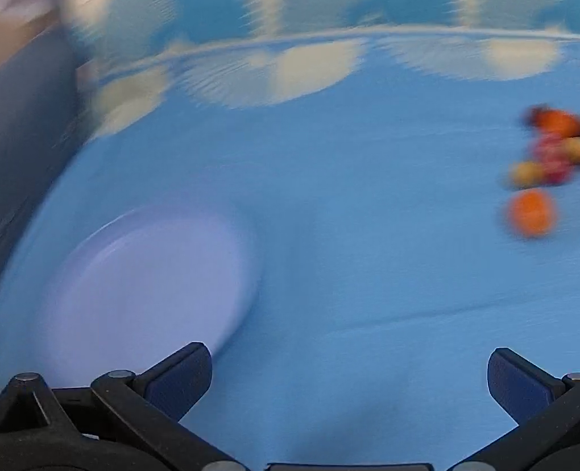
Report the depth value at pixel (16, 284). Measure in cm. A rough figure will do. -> 42cm, roughly.
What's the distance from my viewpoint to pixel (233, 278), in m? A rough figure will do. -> It's about 0.35m away.
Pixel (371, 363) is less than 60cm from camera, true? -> yes
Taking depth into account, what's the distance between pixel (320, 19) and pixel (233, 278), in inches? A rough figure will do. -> That's roughly 17in.
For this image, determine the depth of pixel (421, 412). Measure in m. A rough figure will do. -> 0.24m, roughly.
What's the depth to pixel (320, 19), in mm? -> Roughly 575mm from the viewpoint.
